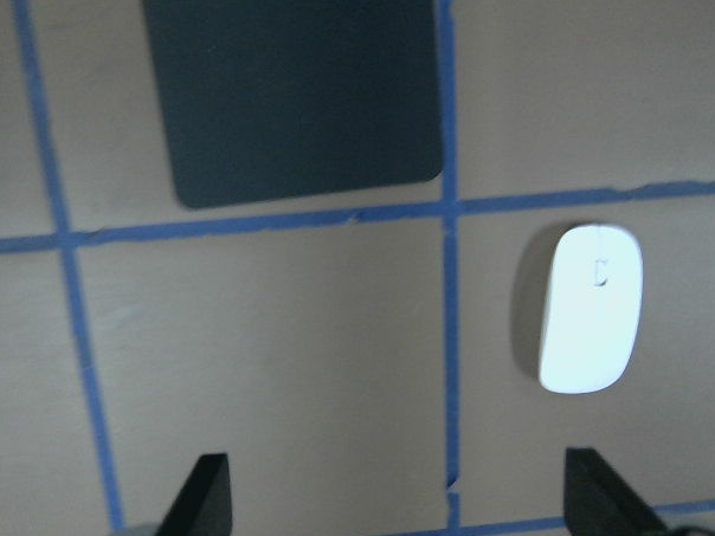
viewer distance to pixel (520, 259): 35.8cm
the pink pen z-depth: No pink pen in this image
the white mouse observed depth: 35.8cm
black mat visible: Yes
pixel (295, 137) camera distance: 32.8cm
